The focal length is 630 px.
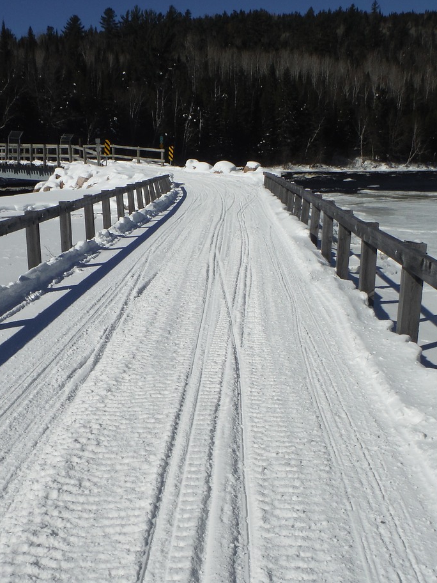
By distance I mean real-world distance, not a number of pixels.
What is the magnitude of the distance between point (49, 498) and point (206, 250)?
804 cm

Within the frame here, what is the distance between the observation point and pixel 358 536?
298cm

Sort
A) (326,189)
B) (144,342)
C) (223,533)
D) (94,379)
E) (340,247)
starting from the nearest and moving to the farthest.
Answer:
(223,533)
(94,379)
(144,342)
(340,247)
(326,189)

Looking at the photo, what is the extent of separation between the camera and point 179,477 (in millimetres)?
3475

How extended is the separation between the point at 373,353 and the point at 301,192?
9.27 m

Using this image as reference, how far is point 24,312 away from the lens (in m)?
6.94

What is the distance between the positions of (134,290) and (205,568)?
5.48 m

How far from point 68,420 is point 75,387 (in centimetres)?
60

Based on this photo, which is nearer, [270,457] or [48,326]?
[270,457]

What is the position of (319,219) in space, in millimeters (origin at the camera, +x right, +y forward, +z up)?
(2104, 13186, 1499)

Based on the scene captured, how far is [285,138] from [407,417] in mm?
78999

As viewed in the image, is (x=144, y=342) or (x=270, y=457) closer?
(x=270, y=457)

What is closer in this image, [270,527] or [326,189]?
[270,527]

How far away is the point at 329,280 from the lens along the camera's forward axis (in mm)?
8504

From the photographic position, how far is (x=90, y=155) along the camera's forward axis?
5171 cm

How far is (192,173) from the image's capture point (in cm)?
4327

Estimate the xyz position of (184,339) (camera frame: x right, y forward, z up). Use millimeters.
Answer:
(-325, 5978, -460)

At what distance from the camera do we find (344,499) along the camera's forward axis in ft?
10.8

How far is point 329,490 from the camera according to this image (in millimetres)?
3386

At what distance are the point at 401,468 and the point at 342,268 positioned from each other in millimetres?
5835

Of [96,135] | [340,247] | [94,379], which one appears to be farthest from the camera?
[96,135]

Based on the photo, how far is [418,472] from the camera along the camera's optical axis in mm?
3535

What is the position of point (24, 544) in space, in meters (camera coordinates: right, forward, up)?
(-0.90, 2.88, -1.17)
